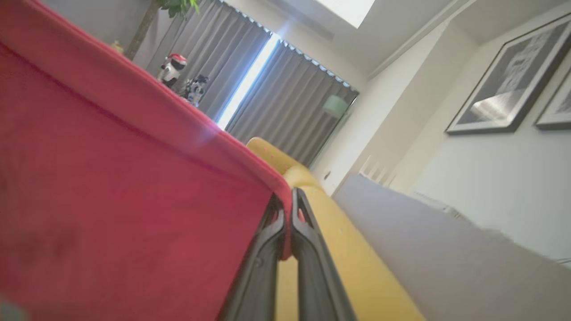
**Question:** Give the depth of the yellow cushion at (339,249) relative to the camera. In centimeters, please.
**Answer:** ~51.3 cm

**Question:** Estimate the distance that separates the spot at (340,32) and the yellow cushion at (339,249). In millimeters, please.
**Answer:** ~3171 mm

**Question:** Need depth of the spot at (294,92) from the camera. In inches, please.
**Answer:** ~134.2 in

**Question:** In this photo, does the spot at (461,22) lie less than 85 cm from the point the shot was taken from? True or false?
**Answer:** false

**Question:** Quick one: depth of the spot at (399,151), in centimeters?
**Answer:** ~159.2 cm

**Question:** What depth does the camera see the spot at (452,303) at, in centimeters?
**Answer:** ~46.7 cm

